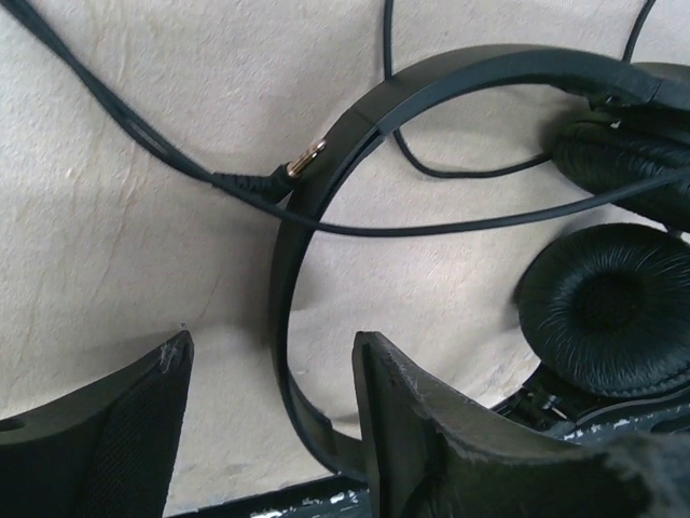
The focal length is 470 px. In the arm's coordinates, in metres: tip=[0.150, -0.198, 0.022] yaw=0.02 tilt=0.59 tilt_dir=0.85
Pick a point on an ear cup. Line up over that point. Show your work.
Ear cup: pixel (607, 157)
Going straight down, the gripper lands at: (283, 341)
Offset right in the image ≈ 0.099 m
Offset up in the image ≈ 0.056 m
Image right, in the arm's axes = (cos(yaw), sin(yaw)) = (cos(0.02), sin(0.02)) = (1.000, 0.020)
Image up, in the arm's axes = (-sin(yaw), cos(yaw)) = (-0.020, 1.000)
Move = offset right × image right + offset up × image up = 0.099 × (1.000, 0.020) + 0.056 × (-0.020, 1.000) = (0.098, 0.058) m
New position = tip + move = (0.150, -0.198) + (0.098, 0.058) = (0.248, -0.140) m
Distance to move = √(0.098² + 0.058²) = 0.114 m
Lined up before moving (within 0.02 m)? 0.114 ≥ 0.02, so no
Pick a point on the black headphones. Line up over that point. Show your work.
Black headphones: pixel (671, 121)
Going straight down, the gripper lands at: (283, 341)
Offset right in the image ≈ 0.103 m
Offset up in the image ≈ 0.068 m
Image right, in the arm's axes = (cos(yaw), sin(yaw)) = (cos(0.02), sin(0.02)) = (1.000, 0.020)
Image up, in the arm's axes = (-sin(yaw), cos(yaw)) = (-0.020, 1.000)
Move = offset right × image right + offset up × image up = 0.103 × (1.000, 0.020) + 0.068 × (-0.020, 1.000) = (0.102, 0.070) m
New position = tip + move = (0.150, -0.198) + (0.102, 0.070) = (0.252, -0.128) m
Distance to move = √(0.102² + 0.070²) = 0.124 m
Lined up before moving (within 0.02 m)? 0.124 ≥ 0.02, so no
